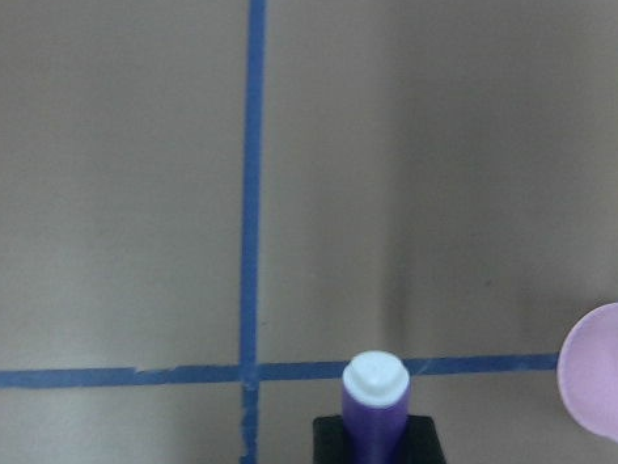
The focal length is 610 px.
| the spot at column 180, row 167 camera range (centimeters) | 34 |
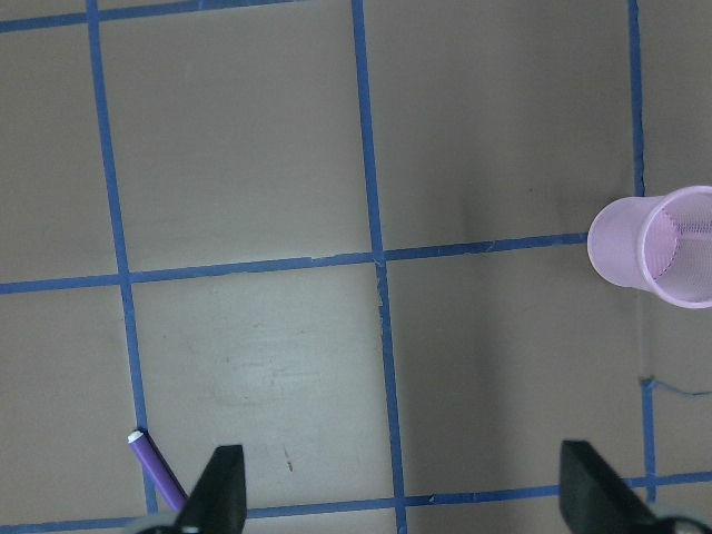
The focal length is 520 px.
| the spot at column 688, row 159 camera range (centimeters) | 46 |
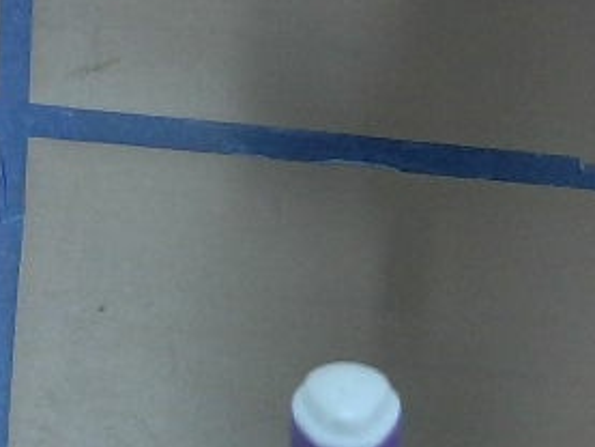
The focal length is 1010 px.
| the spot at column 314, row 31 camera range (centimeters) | 30 |
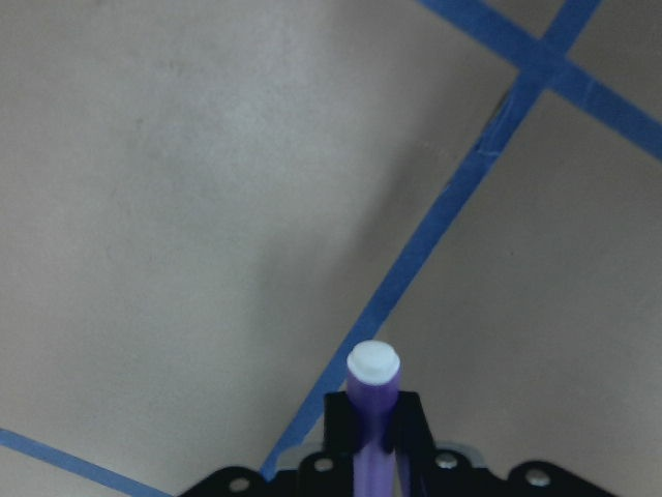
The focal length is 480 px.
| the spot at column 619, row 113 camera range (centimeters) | 16 |
